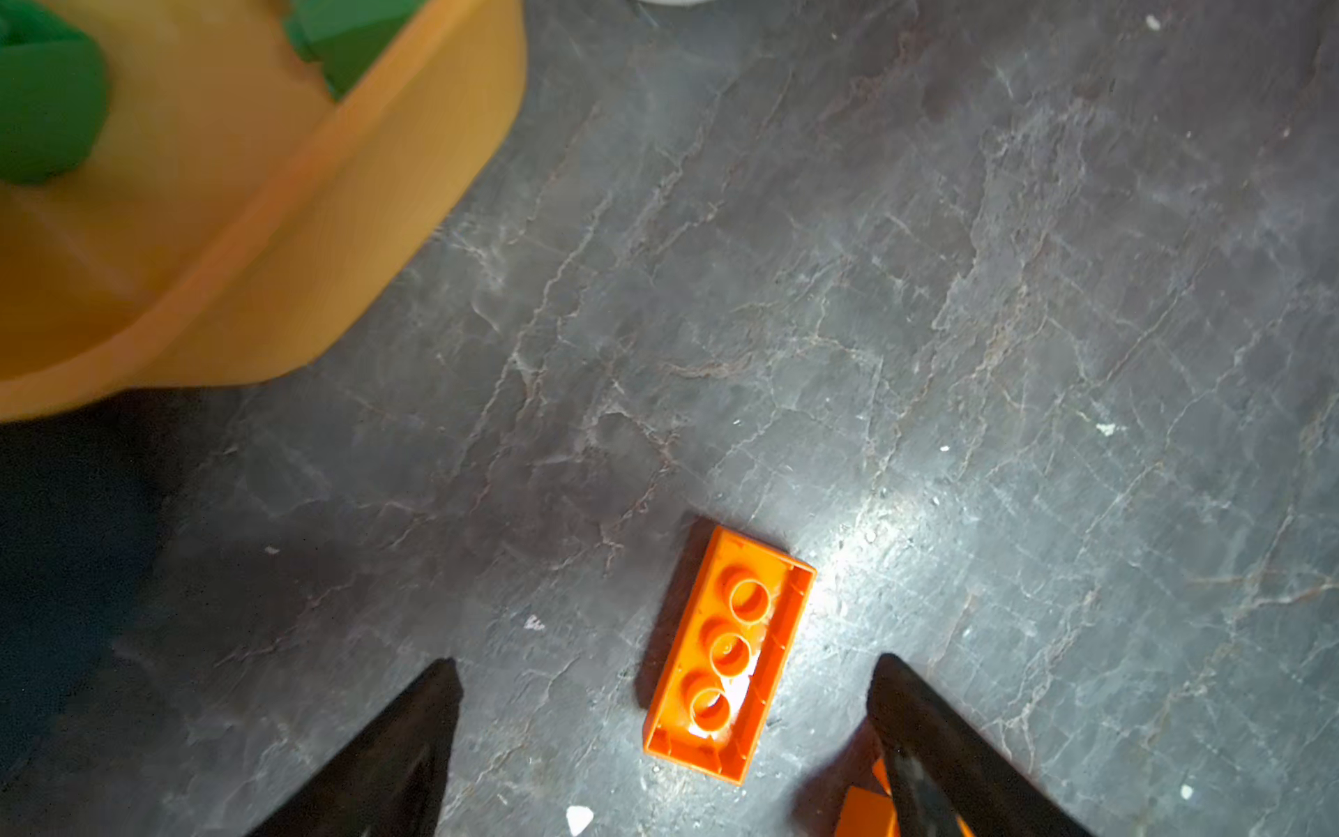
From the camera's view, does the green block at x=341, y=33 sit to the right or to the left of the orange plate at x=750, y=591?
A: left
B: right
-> A
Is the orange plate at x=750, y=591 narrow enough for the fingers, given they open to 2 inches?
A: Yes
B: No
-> A
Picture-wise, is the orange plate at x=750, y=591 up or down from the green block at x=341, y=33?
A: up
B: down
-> B
